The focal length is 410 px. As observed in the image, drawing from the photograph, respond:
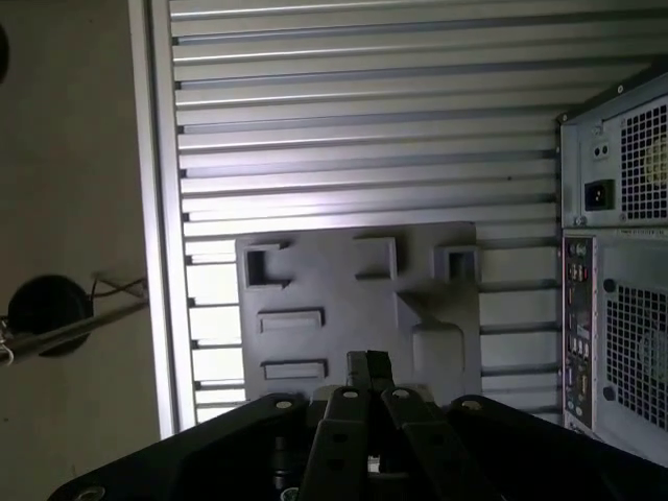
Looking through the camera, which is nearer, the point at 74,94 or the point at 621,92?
the point at 621,92

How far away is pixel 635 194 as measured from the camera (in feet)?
0.96

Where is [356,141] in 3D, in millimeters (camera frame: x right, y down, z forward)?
(19, -102, 370)

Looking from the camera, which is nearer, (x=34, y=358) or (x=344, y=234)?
(x=344, y=234)

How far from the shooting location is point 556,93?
363mm

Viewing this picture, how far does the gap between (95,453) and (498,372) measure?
1294 millimetres

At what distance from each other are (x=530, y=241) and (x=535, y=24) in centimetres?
19.1

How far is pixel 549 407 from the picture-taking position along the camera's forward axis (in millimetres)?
382

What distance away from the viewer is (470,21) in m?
0.36

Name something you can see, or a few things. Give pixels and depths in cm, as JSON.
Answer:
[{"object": "fixture plate", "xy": [346, 281], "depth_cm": 37.0}, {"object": "computer case", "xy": [615, 262], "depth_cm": 29.5}]

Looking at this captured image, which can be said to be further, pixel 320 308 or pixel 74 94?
pixel 74 94

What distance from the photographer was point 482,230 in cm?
37.3

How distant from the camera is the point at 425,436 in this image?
0.09 meters

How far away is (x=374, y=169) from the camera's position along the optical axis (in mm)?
371

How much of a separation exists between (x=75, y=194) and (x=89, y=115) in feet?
0.76

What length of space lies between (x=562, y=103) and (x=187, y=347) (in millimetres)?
405

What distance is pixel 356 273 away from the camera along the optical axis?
0.37 meters

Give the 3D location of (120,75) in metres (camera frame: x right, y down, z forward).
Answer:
(-0.606, -0.508, 1.155)
